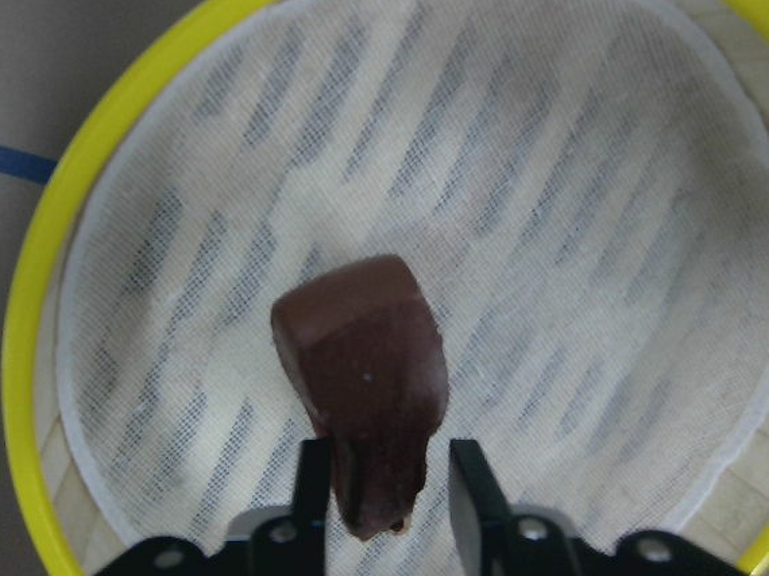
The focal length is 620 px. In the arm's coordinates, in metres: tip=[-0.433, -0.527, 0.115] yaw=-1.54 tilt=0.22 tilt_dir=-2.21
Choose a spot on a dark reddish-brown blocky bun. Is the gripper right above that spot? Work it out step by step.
Dark reddish-brown blocky bun: at (366, 367)
Going straight down, the gripper lands at: (389, 478)
Offset right in the image ≈ -0.010 m
Offset up in the image ≈ 0.038 m
Image right, in the arm's axes = (cos(yaw), sin(yaw)) = (cos(-1.54), sin(-1.54)) = (0.031, -1.000)
Image up, in the arm's axes = (-sin(yaw), cos(yaw)) = (1.000, 0.031)
Move = offset right × image right + offset up × image up = -0.010 × (0.031, -1.000) + 0.038 × (1.000, 0.031) = (0.038, 0.011) m
Target = tip + move = (-0.433, -0.527) + (0.038, 0.011) = (-0.395, -0.516) m
Distance to move = √(0.038² + 0.011²) = 0.040 m
Lined up (within 0.02 m)? 0.040 ≥ 0.02, so no
